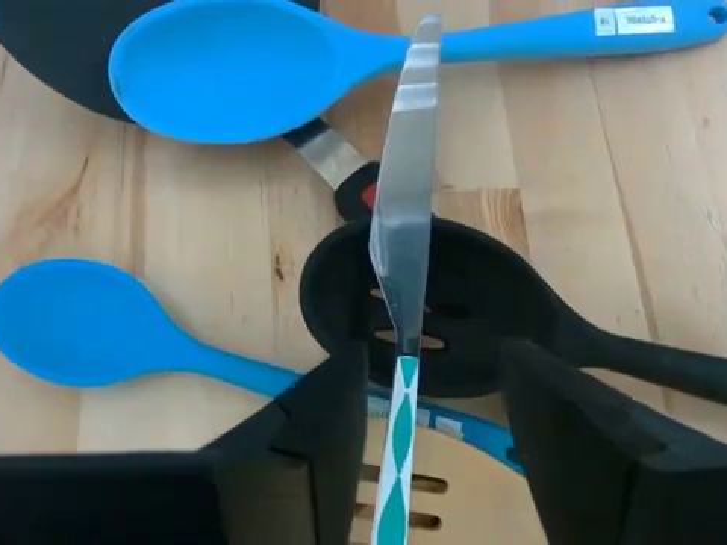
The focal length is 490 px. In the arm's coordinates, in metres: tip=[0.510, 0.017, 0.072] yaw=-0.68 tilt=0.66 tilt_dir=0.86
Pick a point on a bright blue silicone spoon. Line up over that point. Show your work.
Bright blue silicone spoon: at (232, 67)
Where the gripper would land: (423, 387)
Offset right in the picture ≈ -0.071 m
Offset up in the picture ≈ 0.120 m
Picture right, in the arm's axes = (cos(yaw), sin(yaw)) = (cos(-0.68), sin(-0.68)) = (0.778, -0.629)
Picture up, in the arm's axes = (-sin(yaw), cos(yaw)) = (0.629, 0.778)
Move = offset right * picture right + offset up * picture up = -0.071 * (0.778, -0.629) + 0.120 * (0.629, 0.778) = (0.020, 0.138) m
Goal = tip + move = (0.510, 0.017) + (0.020, 0.138) = (0.530, 0.155) m
Distance to move = sqrt(0.020^2 + 0.138^2) = 0.139 m
Lined up before the move (within 0.02 m)? 0.139 >= 0.02, so no
